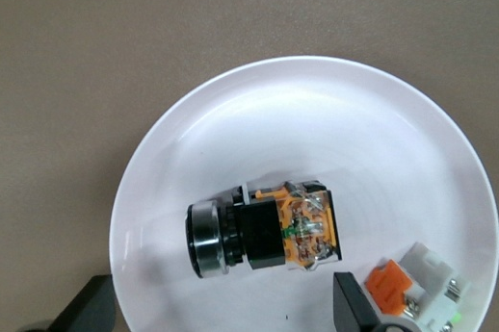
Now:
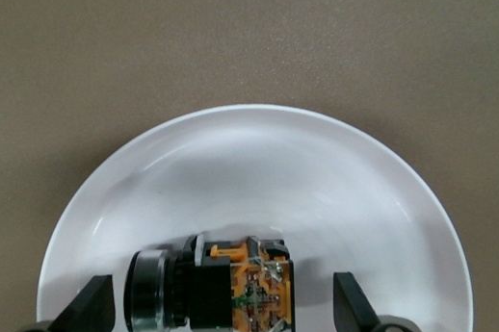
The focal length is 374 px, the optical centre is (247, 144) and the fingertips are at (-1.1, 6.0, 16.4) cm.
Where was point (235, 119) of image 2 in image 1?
[260, 76]
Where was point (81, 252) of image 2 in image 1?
[140, 217]
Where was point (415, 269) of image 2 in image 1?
[441, 192]
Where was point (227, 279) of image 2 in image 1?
[274, 213]
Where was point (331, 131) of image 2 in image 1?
[349, 75]
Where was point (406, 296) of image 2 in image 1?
[434, 219]
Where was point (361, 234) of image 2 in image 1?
[387, 166]
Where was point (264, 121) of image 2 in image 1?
[285, 75]
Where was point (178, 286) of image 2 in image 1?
[232, 226]
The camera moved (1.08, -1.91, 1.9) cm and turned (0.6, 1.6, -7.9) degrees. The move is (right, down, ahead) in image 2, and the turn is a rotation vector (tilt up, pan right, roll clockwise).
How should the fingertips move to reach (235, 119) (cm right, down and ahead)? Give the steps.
Same point in image 1: (260, 76)
Lens distortion: small
Without the rotation = (260, 76) rotated by (-0.6, -1.6, 7.9) degrees = (258, 82)
Parallax in y = 82 - 119 = -37 px
Pixels from centre = 82 - 144 = -62 px
Depth = (focal length * move down - pixels from centre * move ahead) / parallax = (374 * (-1.91) - (-62) * 1.9) / (-37) = (-714.34 - (-117.8)) / (-37) = -596.54 / (-37) = 16.1 cm
Right of the camera = (x - centre x) * depth / focal length = (235 - 247) * 16.1 / 374 = -0.5 cm
Down from the camera = (y - centre y) * depth / focal length = (119 - 144) * 16.1 / 374 = -1.1 cm
From the fingertips = (right, down, depth) - fingertips = (-0.5, -1.1, 16.1) - (-1.1, 6.0, 16.4) = (0.6, -7.1, -0.3) cm
Between the fingers? no
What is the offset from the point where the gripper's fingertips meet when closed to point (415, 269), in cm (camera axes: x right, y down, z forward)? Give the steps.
Same point in image 1: (441, 192)
Lens distortion: small
Without the rotation = (441, 192) rotated by (-0.6, -1.6, 7.9) degrees = (420, 220)
Parallax in y = 220 - 269 = -49 px
Pixels from centre = 220 - 144 = 76 px
Depth = (focal length * move down - pixels from centre * move ahead) / parallax = (374 * (-1.91) - 76 * 1.9) / (-49) = (-714.34 - 144.4) / (-49) = -858.74 / (-49) = 17.5 cm
Right of the camera = (x - centre x) * depth / focal length = (415 - 247) * 17.5 / 374 = 7.9 cm
Down from the camera = (y - centre y) * depth / focal length = (269 - 144) * 17.5 / 374 = 5.8 cm
From the fingertips = (right, down, depth) - fingertips = (7.9, 5.8, 17.5) - (-1.1, 6.0, 16.4) = (9.0, -0.2, 1.1) cm
Between the fingers? no
